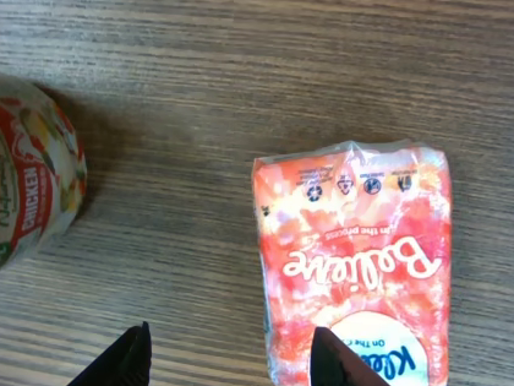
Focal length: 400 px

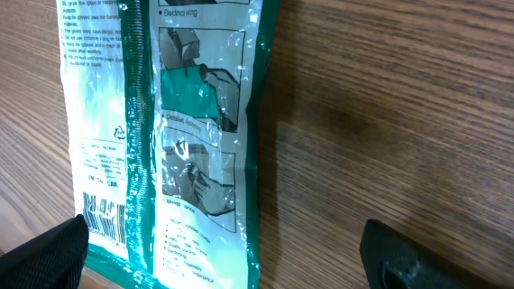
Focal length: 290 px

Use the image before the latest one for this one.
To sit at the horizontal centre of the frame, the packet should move left.
